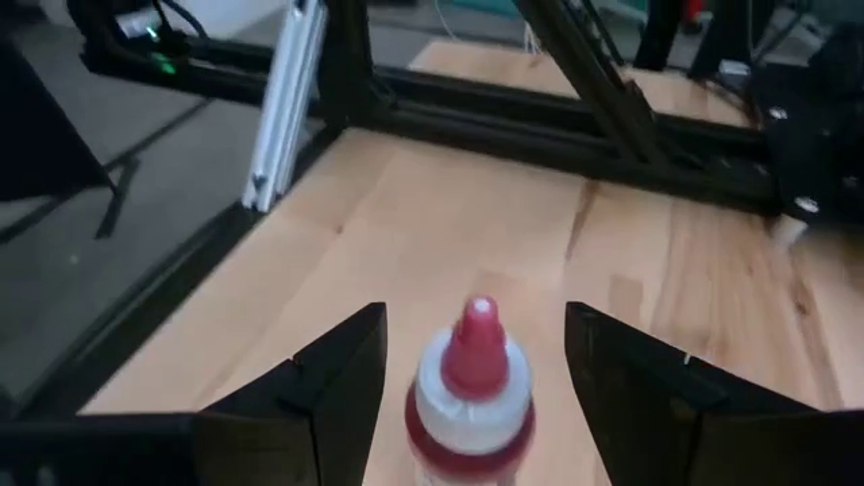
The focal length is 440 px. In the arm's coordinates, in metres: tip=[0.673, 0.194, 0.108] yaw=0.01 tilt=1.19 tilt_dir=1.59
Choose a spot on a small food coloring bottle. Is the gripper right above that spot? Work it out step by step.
Small food coloring bottle: at (470, 392)
Going straight down, the gripper lands at: (468, 476)
Error right in the picture ≈ -0.003 m
Error up in the picture ≈ -0.020 m (measured in the arm's xy plane; from this camera angle, the point appears above the landing spot)
Picture right, in the arm's axes = (cos(yaw), sin(yaw)) = (cos(0.01), sin(0.01)) = (1.000, 0.010)
Picture up, in the arm's axes = (-sin(yaw), cos(yaw)) = (-0.010, 1.000)
Move = error right × picture right + error up × picture up = -0.003 × (1.000, 0.010) + (-0.020) × (-0.010, 1.000) = (-0.003, -0.020) m
Goal = tip + move = (0.673, 0.194) + (-0.003, -0.020) = (0.670, 0.174) m
Length of the move = √((-0.003)² + (-0.020)²) = 0.02022 m
Lined up (within 0.02 m)? 0.02022 ≥ 0.02, so no
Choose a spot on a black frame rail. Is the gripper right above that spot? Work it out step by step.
Black frame rail: at (447, 115)
Going straight down, the gripper lands at: (468, 476)
Error right in the picture ≈ -0.004 m
Error up in the picture ≈ 0.255 m
Picture right, in the arm's axes = (cos(yaw), sin(yaw)) = (cos(0.01), sin(0.01)) = (1.000, 0.010)
Picture up, in the arm's axes = (-sin(yaw), cos(yaw)) = (-0.010, 1.000)
Move = error right × picture right + error up × picture up = -0.004 × (1.000, 0.010) + 0.255 × (-0.010, 1.000) = (-0.007, 0.255) m
Goal = tip + move = (0.673, 0.194) + (-0.007, 0.255) = (0.666, 0.449) m
Length of the move = √((-0.007)² + 0.255²) = 0.255 m
Lined up (within 0.02 m)? 0.255 ≥ 0.02, so no
